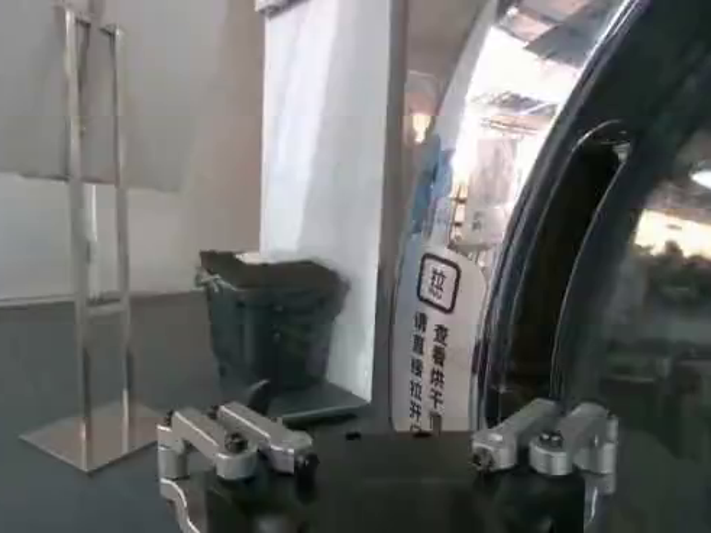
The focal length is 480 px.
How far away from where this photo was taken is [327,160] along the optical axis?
5.269ft

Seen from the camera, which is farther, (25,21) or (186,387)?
(186,387)

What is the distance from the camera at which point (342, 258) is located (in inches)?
61.22

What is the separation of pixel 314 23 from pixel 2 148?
3.434 feet

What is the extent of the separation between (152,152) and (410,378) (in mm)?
1272

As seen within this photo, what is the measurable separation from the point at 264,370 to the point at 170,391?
341mm

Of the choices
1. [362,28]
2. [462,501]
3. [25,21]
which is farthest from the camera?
[362,28]

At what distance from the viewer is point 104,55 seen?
1109 mm

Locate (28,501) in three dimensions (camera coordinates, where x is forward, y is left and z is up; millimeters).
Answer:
(978, 680, -488)

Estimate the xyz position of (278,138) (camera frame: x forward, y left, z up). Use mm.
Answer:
(1862, 296, 493)

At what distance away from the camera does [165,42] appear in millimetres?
1206

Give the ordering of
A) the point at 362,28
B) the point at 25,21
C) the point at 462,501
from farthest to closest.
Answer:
the point at 362,28 > the point at 25,21 > the point at 462,501

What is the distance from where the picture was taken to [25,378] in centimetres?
164.4

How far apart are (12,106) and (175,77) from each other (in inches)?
15.49

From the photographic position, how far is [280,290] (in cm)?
149.2

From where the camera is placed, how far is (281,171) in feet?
6.106

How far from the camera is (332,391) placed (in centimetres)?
157.1

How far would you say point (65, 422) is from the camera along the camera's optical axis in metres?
1.303

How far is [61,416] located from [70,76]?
3.058ft

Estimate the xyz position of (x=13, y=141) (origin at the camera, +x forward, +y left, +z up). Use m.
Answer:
(1.026, 0.733, 0.268)

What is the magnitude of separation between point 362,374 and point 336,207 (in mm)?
543

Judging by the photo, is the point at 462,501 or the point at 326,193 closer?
the point at 462,501
